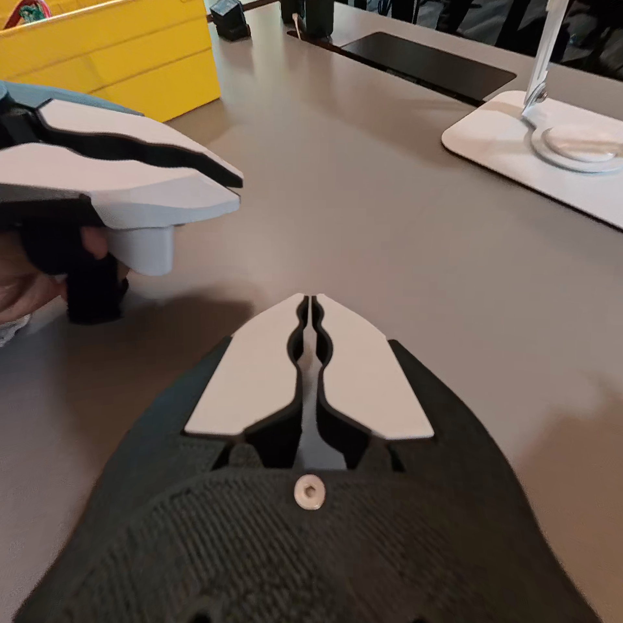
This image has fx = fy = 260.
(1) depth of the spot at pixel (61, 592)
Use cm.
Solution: ~4 cm
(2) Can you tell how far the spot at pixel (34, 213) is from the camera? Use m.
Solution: ~0.09 m
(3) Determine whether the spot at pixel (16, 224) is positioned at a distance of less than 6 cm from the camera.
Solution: No
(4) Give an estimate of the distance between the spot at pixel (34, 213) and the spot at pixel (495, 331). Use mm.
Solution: ~247 mm
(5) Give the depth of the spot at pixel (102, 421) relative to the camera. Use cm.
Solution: ~16 cm
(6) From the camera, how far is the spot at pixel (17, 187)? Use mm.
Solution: ~92 mm
